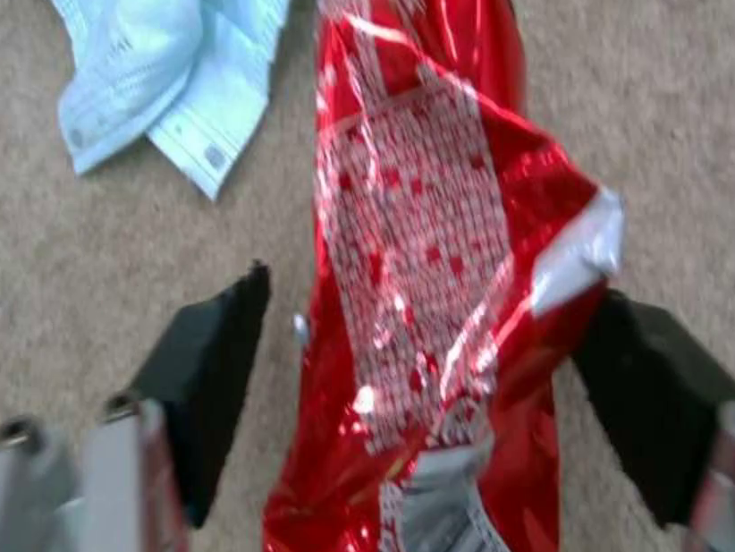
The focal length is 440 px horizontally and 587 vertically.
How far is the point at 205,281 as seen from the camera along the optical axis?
0.492ft

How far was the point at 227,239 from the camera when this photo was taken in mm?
151

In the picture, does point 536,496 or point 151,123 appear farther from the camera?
point 151,123

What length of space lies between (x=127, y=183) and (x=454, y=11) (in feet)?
0.436

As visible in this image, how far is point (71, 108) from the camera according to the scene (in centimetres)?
16.4

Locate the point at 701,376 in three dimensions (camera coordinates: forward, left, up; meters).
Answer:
(0.081, -0.064, -0.014)

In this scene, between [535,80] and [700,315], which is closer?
[700,315]

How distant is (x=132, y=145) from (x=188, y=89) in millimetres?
29

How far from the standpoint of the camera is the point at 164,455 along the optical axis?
7.7 cm

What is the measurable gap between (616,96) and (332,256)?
10.2cm

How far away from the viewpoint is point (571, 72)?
13.3 centimetres

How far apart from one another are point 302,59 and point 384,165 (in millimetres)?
90

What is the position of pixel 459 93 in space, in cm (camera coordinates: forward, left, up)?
(7.5, -1.6, 2.3)

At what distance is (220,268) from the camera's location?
149 millimetres

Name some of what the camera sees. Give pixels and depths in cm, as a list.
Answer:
- red foil wrapper (433, 311): 7.8 cm

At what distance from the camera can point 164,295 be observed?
0.502ft

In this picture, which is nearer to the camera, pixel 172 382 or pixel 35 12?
pixel 172 382

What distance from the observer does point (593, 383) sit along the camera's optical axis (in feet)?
0.357
